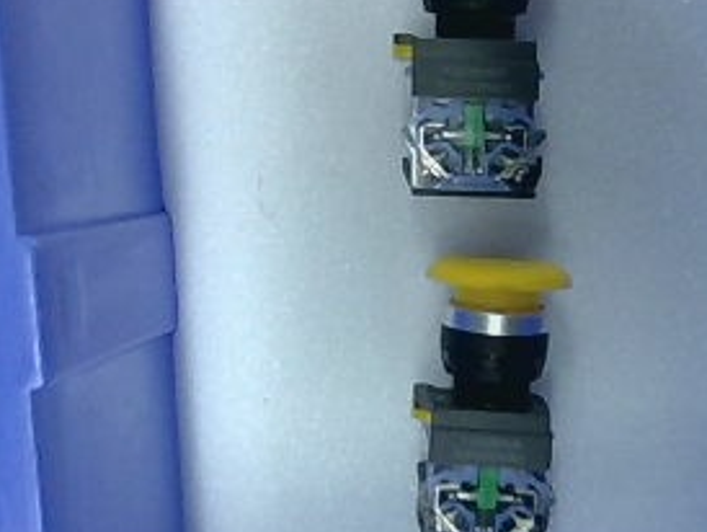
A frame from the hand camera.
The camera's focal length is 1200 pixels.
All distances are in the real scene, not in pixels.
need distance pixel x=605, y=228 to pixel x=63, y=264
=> 15.3 centimetres
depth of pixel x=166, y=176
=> 34.2 centimetres
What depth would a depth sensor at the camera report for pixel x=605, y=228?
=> 33.4 centimetres
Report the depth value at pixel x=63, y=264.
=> 25.6 centimetres
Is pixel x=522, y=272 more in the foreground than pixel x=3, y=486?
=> no
